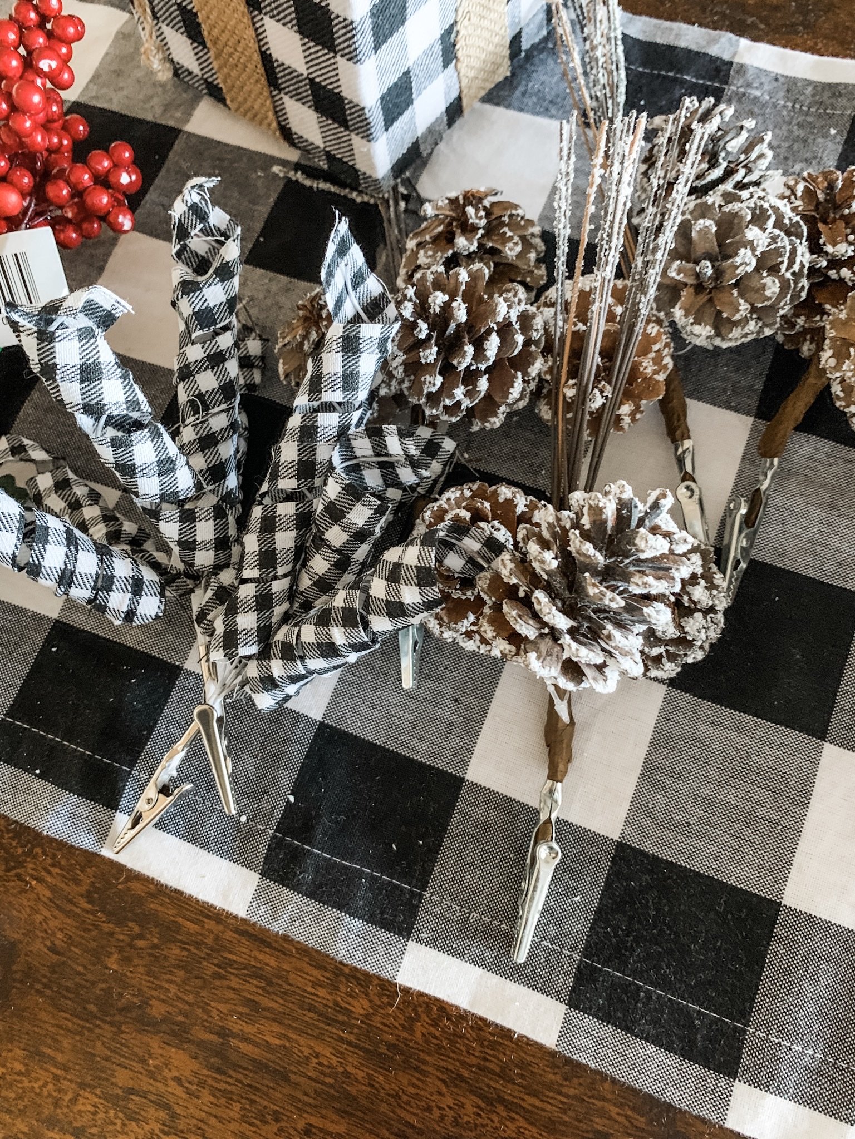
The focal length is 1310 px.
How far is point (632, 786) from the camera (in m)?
0.343
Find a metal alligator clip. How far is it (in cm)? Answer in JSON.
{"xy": [175, 755], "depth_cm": 34.4}
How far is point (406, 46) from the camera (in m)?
0.354
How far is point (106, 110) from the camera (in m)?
0.413
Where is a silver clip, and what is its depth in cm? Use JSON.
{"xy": [538, 870], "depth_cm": 32.9}
